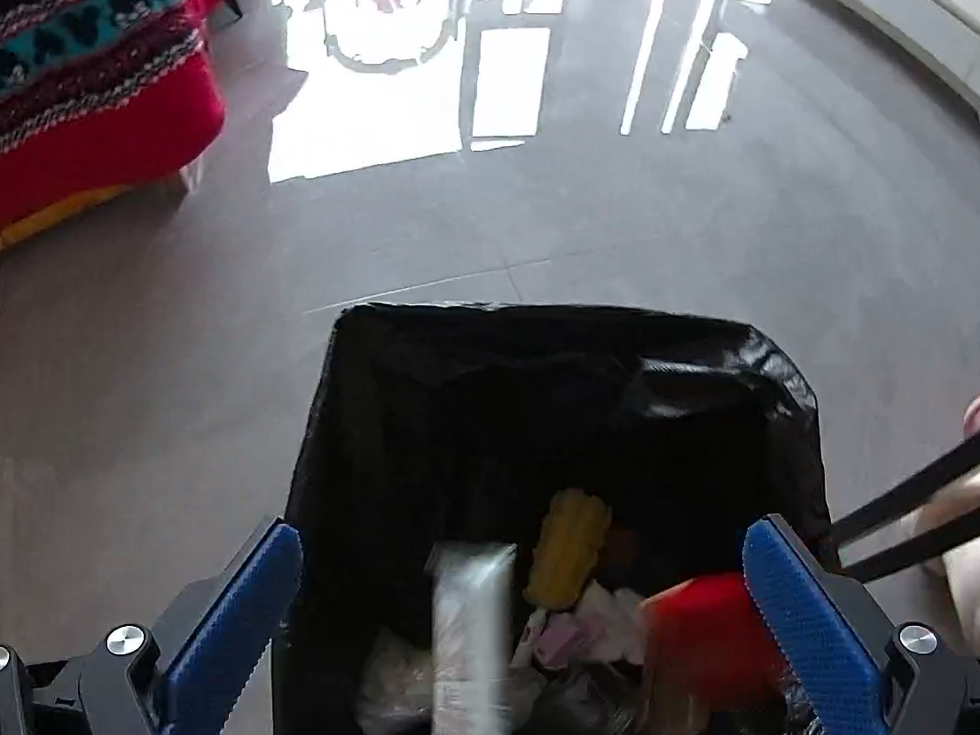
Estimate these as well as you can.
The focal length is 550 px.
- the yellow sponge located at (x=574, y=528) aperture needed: 53 millimeters.
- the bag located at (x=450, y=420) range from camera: 407 millimeters.
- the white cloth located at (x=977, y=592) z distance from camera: 331 millimeters.
